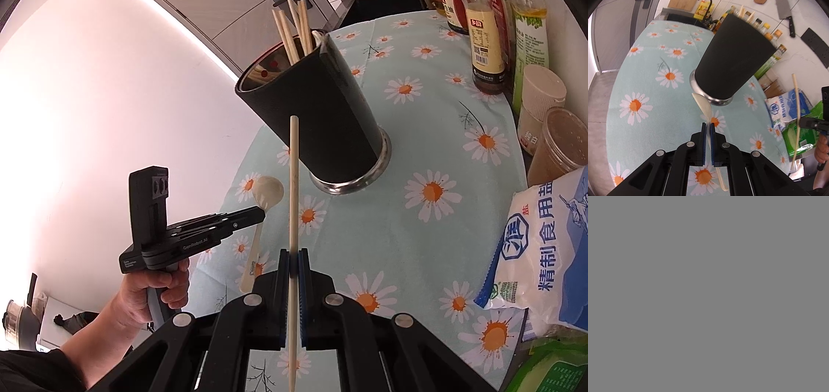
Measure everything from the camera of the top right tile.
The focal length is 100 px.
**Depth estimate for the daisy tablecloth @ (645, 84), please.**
Around 15.8cm.

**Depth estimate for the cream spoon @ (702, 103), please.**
Around 13.9cm.

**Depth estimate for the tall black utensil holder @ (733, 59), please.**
Around 13.1cm.

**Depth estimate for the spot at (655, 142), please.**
Around 11.6cm.

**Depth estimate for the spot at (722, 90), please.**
Around 17.9cm.

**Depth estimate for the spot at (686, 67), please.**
Around 23.4cm.

